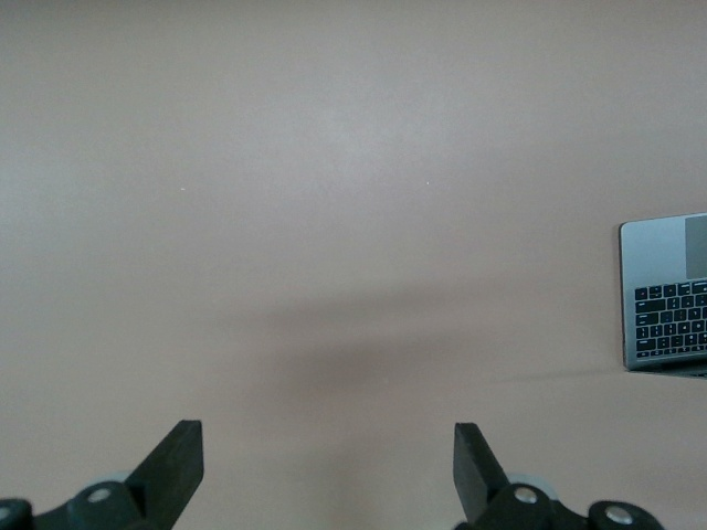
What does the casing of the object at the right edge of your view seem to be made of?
It seems to be made of grey metal.
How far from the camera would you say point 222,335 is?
60.1 cm
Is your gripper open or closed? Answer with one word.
Open
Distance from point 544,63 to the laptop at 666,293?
35.0 cm
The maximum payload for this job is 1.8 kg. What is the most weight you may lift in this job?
I may lift at most 1.8 kg.
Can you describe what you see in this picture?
I see a mostly bare, smooth beige-grey surface with part of a grey laptop with black keys at the right edge, and two dark gripper fingers at the bottom.
